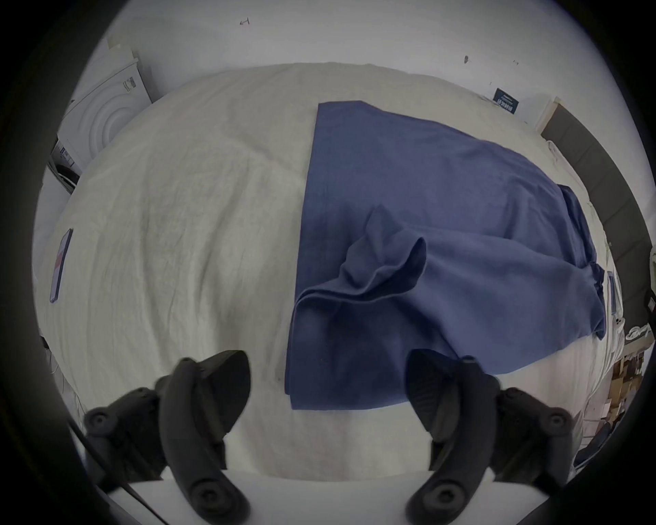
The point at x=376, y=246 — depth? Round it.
14 centimeters
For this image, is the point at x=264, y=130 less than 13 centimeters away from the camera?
No
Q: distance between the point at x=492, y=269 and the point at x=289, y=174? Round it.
22 centimeters
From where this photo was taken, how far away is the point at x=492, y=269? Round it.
14 centimeters
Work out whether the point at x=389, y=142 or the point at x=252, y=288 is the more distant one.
The point at x=389, y=142
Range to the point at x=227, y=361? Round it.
8 centimeters
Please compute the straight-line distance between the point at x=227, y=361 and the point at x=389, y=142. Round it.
26 centimeters
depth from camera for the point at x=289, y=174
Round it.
17 centimeters
